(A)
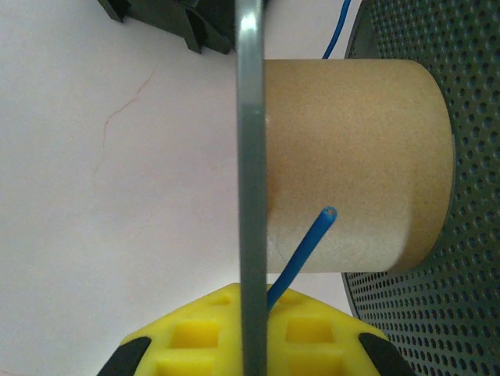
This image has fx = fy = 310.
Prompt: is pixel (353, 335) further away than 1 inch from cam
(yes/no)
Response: Yes

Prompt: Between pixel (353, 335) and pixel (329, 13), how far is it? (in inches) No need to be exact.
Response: 13 inches

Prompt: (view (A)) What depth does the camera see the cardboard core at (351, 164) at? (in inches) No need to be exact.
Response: 4 inches

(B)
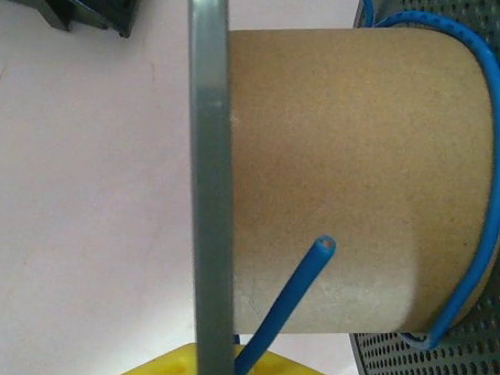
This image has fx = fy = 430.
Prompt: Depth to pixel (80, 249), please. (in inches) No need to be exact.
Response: 12 inches

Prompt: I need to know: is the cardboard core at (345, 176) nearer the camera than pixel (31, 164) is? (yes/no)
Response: Yes

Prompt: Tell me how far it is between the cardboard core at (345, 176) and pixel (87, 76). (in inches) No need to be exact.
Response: 11 inches

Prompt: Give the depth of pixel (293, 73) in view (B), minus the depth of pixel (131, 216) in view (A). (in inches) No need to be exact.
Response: -8 inches

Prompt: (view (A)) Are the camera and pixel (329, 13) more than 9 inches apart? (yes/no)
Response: Yes

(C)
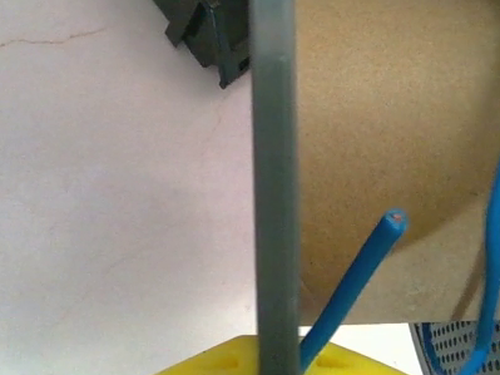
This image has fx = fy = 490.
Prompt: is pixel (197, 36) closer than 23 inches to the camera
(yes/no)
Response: Yes

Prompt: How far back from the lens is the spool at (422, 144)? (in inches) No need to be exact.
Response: 4 inches

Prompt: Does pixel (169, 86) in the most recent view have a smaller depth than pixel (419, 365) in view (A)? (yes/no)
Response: No

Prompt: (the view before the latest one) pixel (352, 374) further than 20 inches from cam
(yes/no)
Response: No

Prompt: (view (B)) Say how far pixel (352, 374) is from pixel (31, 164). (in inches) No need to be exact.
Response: 11 inches

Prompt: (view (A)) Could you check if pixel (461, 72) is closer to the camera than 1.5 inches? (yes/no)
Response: No

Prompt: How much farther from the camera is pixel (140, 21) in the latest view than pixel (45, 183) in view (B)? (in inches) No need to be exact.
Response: 3 inches

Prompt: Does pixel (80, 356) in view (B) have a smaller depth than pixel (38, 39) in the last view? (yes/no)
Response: Yes

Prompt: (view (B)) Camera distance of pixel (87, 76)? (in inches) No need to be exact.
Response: 12 inches

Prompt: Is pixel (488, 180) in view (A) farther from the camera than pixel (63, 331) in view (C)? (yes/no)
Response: No

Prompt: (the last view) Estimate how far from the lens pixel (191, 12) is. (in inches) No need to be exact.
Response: 13 inches

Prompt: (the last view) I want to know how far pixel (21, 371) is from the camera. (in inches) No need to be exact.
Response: 12 inches

